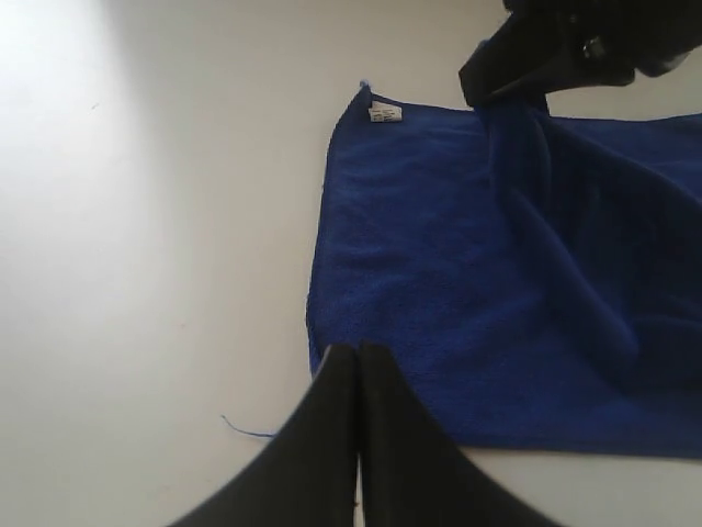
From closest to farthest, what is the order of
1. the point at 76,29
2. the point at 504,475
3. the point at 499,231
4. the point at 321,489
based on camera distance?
the point at 321,489 → the point at 504,475 → the point at 499,231 → the point at 76,29

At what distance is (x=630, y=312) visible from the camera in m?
0.292

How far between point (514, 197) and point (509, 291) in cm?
7.6

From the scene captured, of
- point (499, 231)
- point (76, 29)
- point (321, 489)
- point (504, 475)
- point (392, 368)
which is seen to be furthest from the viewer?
point (76, 29)

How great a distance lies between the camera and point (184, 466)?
22.1 cm

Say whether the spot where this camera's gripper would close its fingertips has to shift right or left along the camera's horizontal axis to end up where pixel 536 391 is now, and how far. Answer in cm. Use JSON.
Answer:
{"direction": "right", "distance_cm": 8.6}

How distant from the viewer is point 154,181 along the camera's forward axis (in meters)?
0.356

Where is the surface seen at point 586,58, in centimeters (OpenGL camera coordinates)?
(11.1, 8.4, -25.4)

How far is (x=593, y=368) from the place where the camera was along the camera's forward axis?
10.39 inches

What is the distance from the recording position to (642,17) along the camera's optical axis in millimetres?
229

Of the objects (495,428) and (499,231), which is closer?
(495,428)

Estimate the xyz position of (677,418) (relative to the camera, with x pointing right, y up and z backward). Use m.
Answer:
(0.149, -0.081, -0.247)

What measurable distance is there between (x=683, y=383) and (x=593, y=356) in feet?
0.136

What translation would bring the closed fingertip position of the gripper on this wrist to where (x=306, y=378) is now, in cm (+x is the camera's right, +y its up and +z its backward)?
(-2.1, -3.3, -13.3)

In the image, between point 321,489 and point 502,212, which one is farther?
point 502,212

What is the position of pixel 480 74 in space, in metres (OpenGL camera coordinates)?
(0.073, 0.092, -0.301)

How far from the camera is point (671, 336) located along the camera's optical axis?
0.919ft

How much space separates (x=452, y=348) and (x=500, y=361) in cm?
2.4

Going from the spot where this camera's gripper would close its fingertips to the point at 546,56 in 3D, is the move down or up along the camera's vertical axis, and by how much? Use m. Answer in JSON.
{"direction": "up", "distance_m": 0.120}

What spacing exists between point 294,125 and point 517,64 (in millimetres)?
186

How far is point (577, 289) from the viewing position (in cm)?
30.0

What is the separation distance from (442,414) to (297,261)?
0.382 ft

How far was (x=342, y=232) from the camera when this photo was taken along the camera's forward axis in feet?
1.063

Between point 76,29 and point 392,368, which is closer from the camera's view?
point 392,368

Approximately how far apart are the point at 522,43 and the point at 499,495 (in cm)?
25.2

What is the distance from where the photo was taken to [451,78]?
480mm

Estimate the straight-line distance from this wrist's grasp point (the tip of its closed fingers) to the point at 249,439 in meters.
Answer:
0.131
